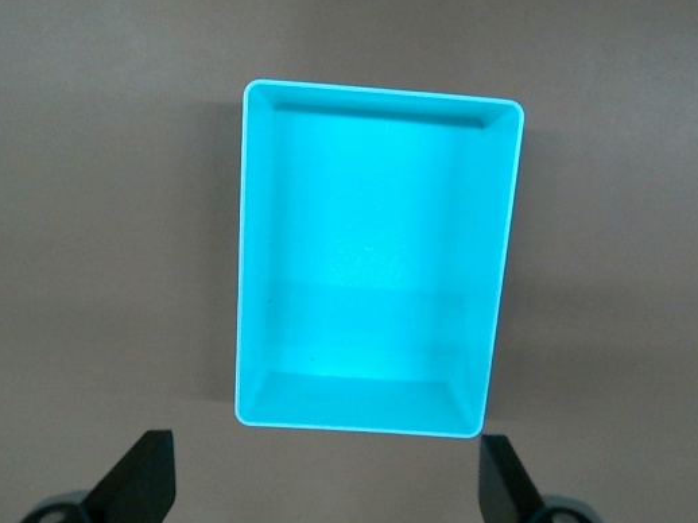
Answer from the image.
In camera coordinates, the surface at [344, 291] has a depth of 58 cm.
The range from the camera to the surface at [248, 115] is 45 cm.
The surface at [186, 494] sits 64 cm from the camera.
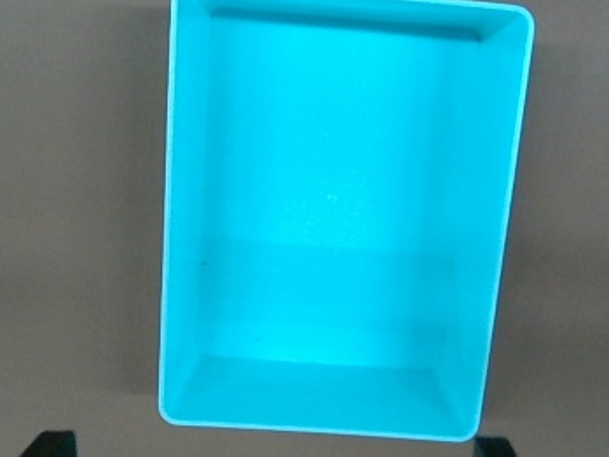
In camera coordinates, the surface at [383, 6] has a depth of 44 cm.
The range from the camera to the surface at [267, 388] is 56 cm.
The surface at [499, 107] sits 46 cm from the camera.
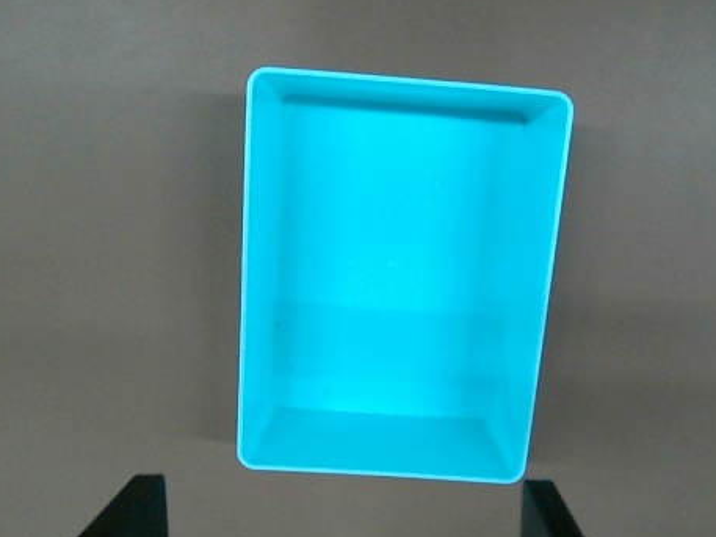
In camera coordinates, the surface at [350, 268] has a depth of 57 cm.
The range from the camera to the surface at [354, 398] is 59 cm.
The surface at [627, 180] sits 54 cm from the camera.
